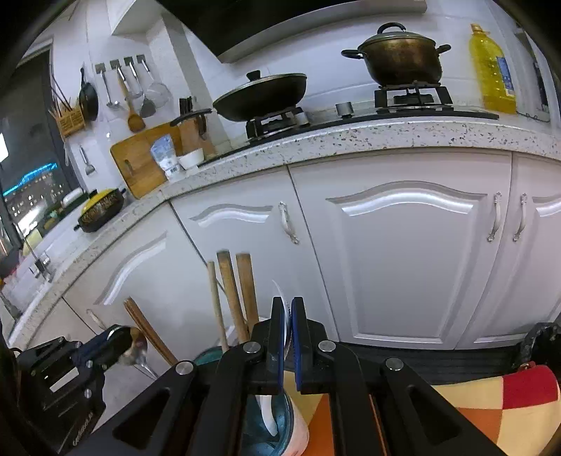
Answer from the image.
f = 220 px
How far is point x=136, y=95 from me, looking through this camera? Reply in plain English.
It's roughly 62.4 cm from the lens.
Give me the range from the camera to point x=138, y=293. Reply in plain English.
I'd estimate 53.8 cm.
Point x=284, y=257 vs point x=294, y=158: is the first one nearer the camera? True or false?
False
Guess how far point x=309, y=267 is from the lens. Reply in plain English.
About 55.2 cm.
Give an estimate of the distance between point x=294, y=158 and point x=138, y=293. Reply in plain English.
It comes to 57.1 cm.
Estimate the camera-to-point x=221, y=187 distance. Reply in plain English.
It's about 49.6 cm away.
